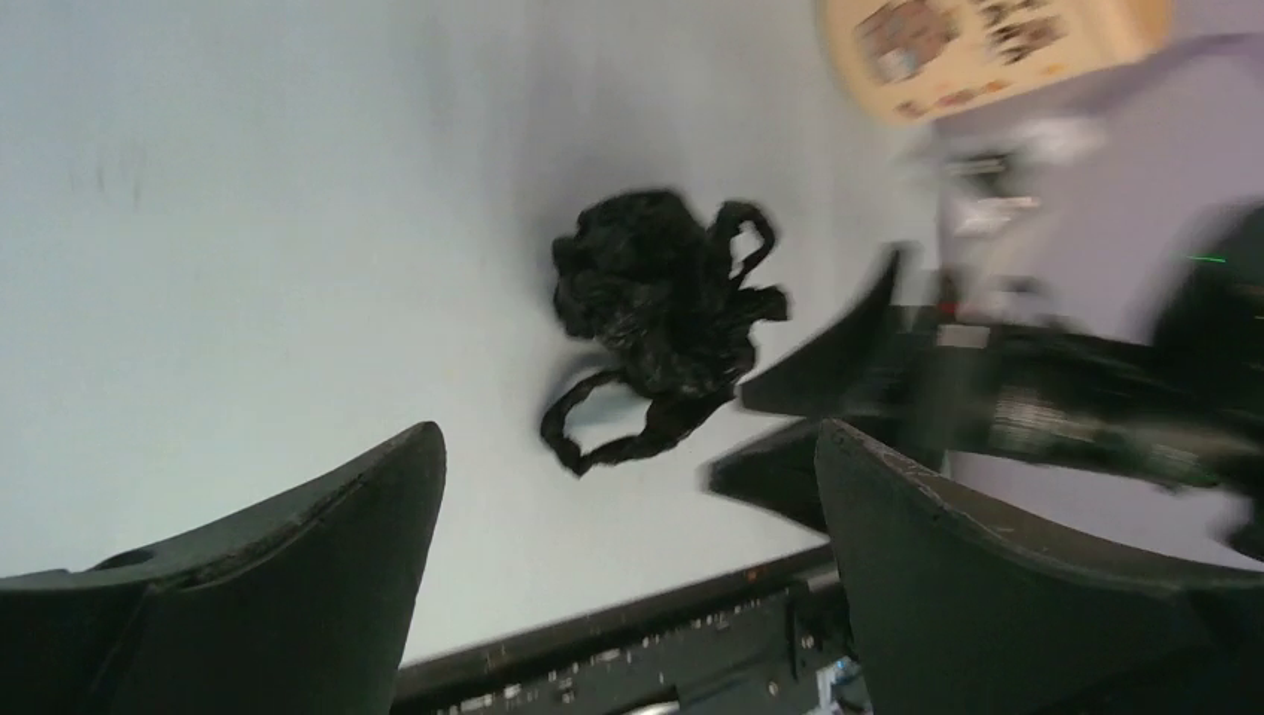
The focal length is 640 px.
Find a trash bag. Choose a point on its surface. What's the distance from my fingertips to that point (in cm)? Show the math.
Where the fingertips would meet: pixel (628, 436), depth ≈ 14.9 cm
Trash bag: pixel (652, 298), depth ≈ 39.9 cm
Ahead = object depth − fingertip depth = 39.9 − 14.9 = 25.0 cm
Right of the fingertips ≈ 1.2 cm
Down from the fingertips ≈ -5.6 cm
Distance = √(ahead² + right² + down²) = √(25.0² + 1.2² + (-5.6)²) = 25.6 cm
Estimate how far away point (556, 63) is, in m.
0.442
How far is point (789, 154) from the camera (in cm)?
60.5
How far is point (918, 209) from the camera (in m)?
0.761
